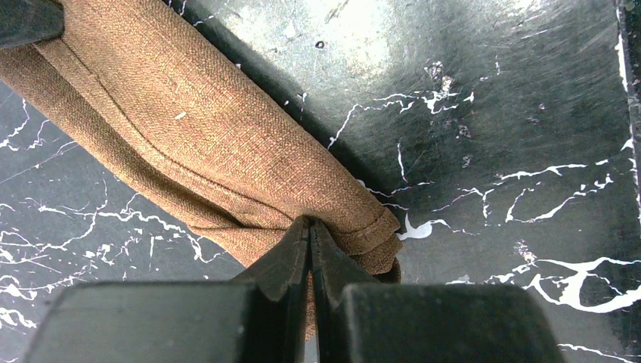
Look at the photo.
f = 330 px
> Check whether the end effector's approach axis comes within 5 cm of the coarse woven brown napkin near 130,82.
no
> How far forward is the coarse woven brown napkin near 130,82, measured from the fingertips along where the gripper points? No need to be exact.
4 cm
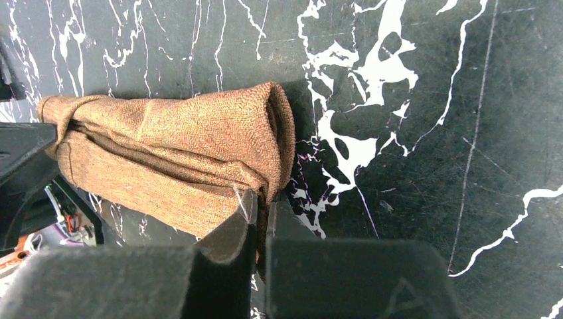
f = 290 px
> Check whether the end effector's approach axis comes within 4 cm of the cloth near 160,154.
no
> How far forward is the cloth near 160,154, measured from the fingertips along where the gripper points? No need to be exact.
3 cm
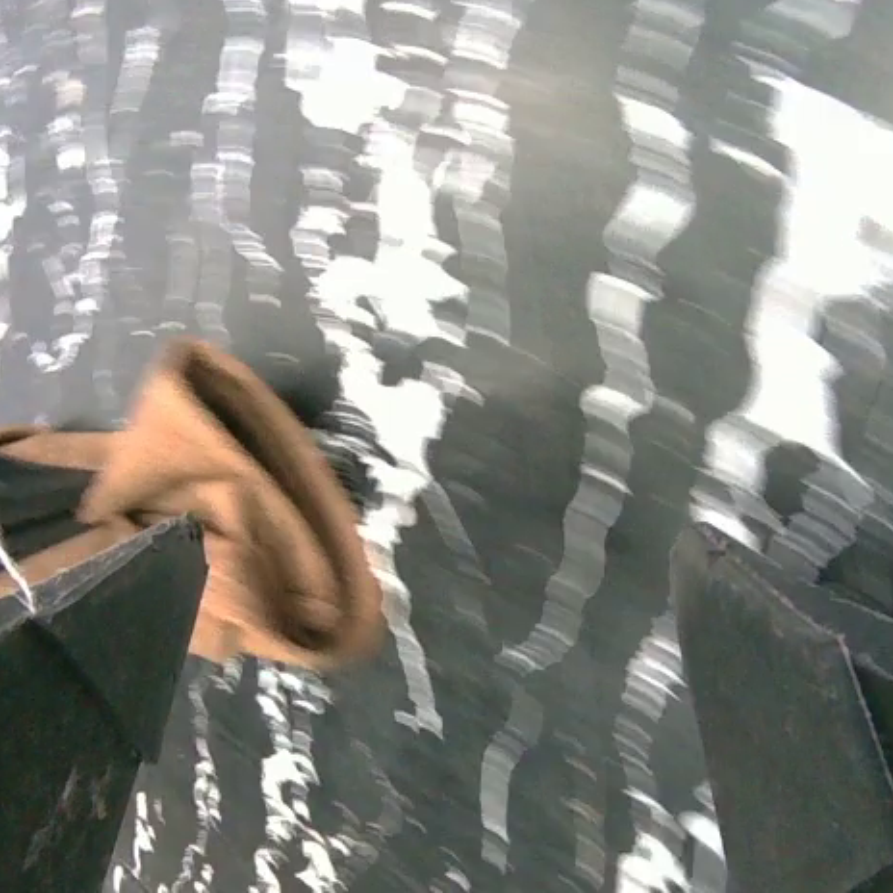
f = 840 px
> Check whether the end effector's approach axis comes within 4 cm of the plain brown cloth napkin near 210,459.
no
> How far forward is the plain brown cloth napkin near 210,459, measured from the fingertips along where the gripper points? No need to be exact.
6 cm
